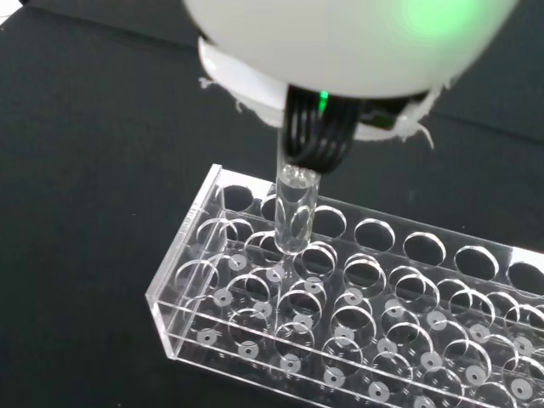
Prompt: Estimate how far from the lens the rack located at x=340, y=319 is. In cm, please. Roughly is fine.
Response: about 29 centimetres

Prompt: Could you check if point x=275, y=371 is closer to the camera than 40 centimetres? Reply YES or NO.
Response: YES

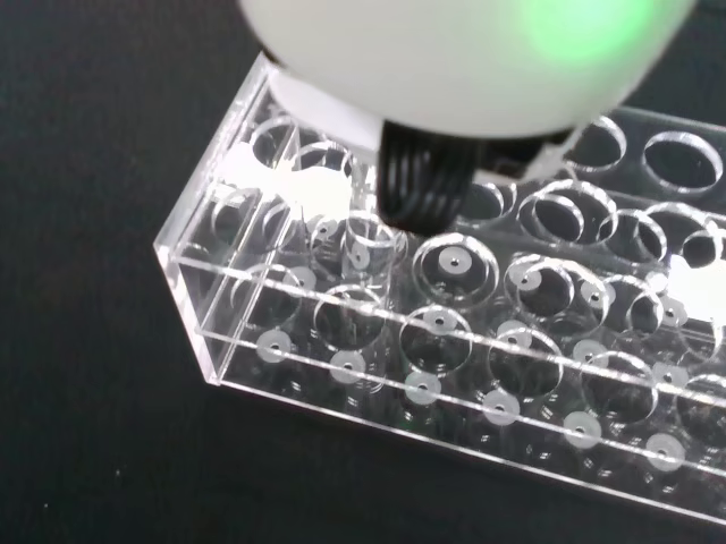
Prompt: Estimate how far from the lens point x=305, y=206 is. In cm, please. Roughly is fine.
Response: about 23 centimetres

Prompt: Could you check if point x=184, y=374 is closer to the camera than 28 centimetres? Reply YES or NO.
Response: YES

